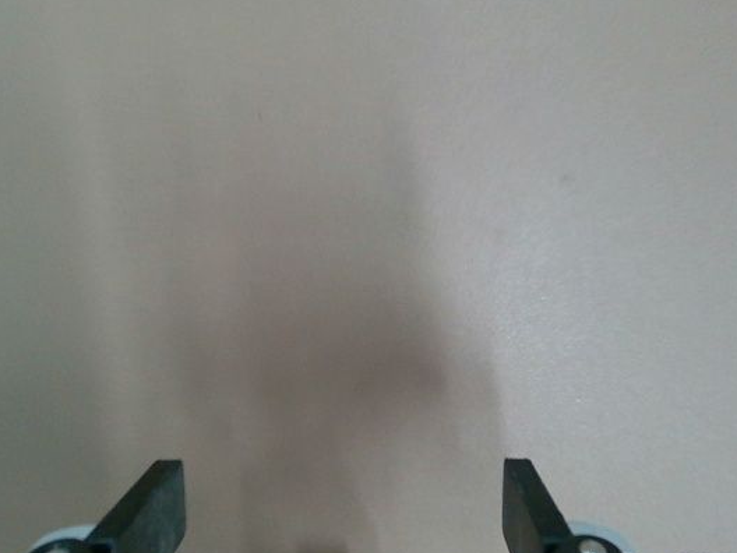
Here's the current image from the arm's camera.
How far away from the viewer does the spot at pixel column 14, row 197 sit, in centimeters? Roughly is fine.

about 25cm

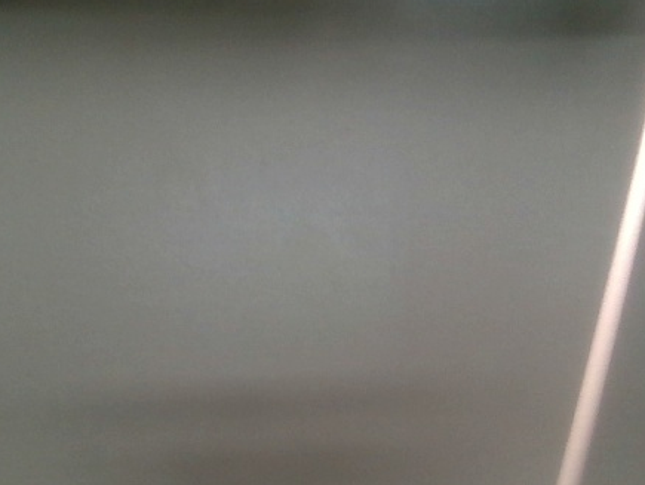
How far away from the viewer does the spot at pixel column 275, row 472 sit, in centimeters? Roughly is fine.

about 57cm

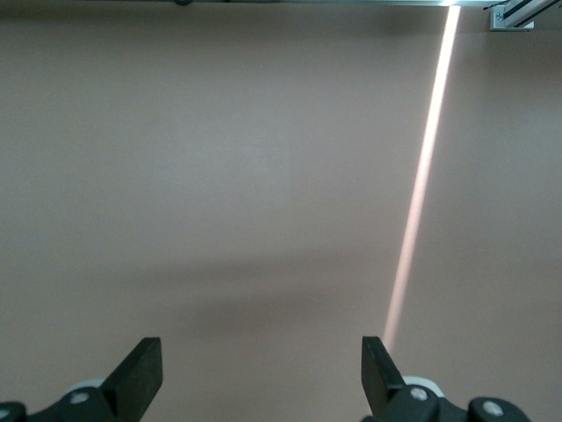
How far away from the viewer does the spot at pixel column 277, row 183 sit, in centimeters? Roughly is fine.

about 59cm

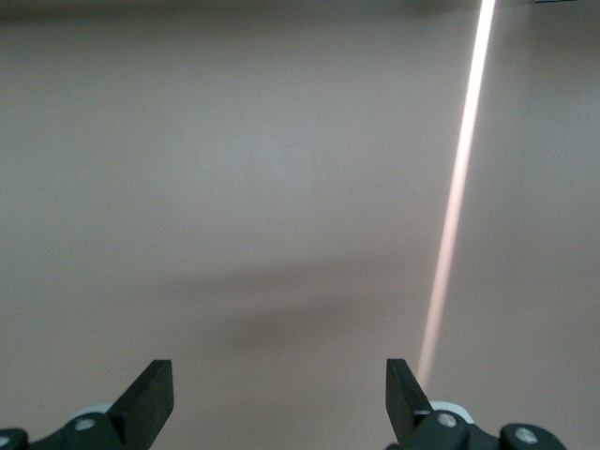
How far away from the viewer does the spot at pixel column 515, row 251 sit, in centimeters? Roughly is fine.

about 61cm

